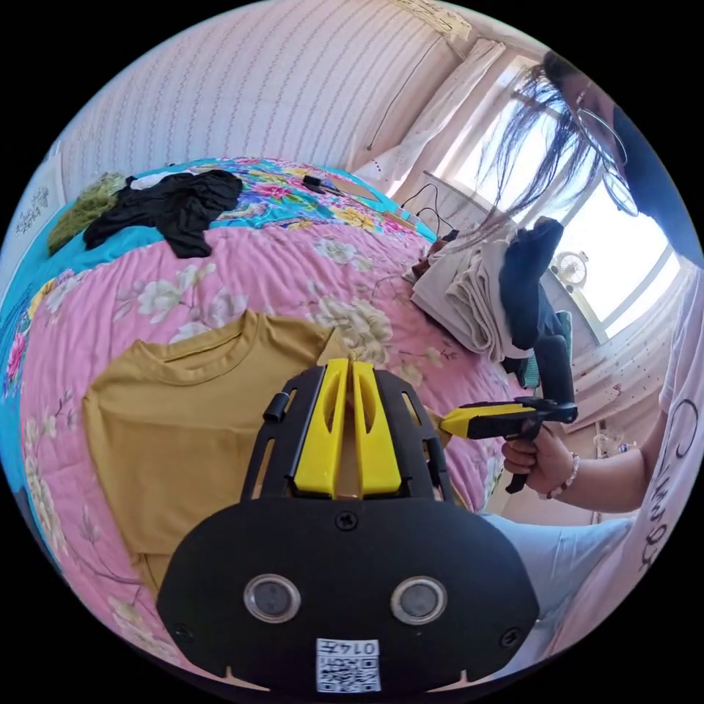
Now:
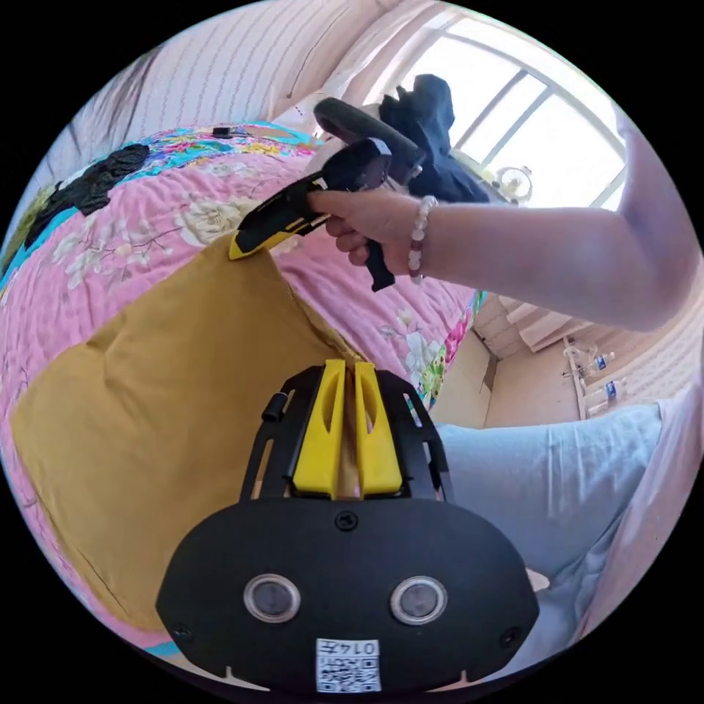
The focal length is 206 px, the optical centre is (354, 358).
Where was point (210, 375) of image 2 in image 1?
hidden
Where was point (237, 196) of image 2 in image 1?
[359, 298]
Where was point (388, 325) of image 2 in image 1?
[477, 455]
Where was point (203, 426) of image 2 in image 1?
hidden
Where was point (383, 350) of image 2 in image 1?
[473, 476]
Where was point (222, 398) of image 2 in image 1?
hidden
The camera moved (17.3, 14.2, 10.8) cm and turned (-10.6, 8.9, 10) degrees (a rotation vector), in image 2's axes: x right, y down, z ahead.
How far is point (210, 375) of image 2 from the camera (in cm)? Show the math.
Same point in image 1: hidden, so can't triangulate
Depth by eye: about 19.2 cm
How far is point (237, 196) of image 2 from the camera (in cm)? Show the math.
Same point in image 1: (359, 298)
Lens distortion: too large to triangulate
Depth by eye: about 33.0 cm
